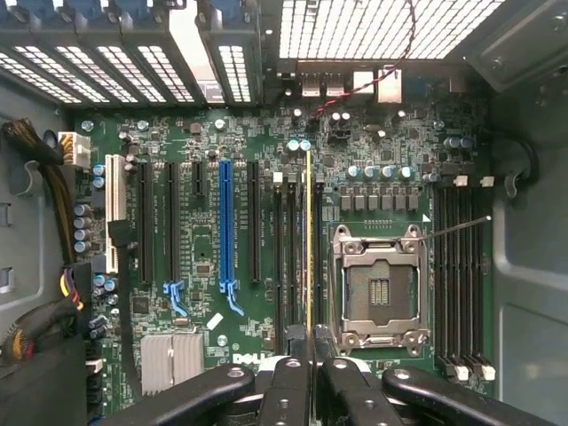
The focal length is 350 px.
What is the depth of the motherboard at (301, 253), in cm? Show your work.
Physical span ≈ 31.1 cm
Edges: (90, 262), (490, 245)
Span in the image = sqrt((490 - 90)^2 + (262 - 245)^2) = 400 px
Depth = focal length * physical span / span in the image = 350 * 31.1 / 400 = 27.2 cm
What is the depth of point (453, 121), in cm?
27.7
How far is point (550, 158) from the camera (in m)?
0.224
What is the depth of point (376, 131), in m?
0.273
